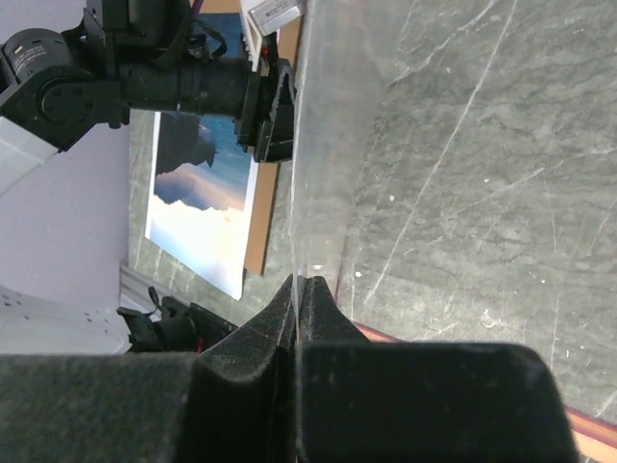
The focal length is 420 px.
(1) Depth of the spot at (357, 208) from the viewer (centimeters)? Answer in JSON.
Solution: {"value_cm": 46.1}
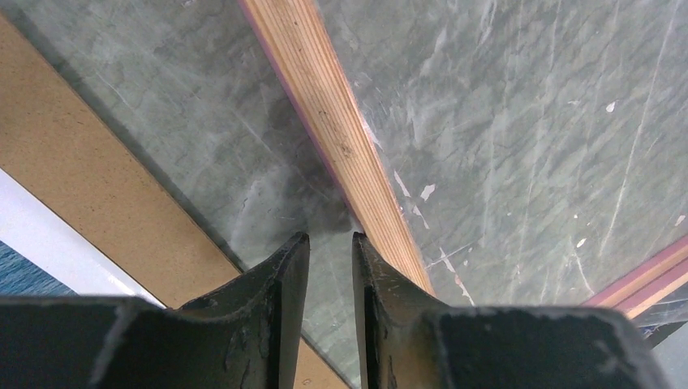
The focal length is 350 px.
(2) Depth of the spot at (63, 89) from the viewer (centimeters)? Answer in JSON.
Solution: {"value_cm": 9.6}
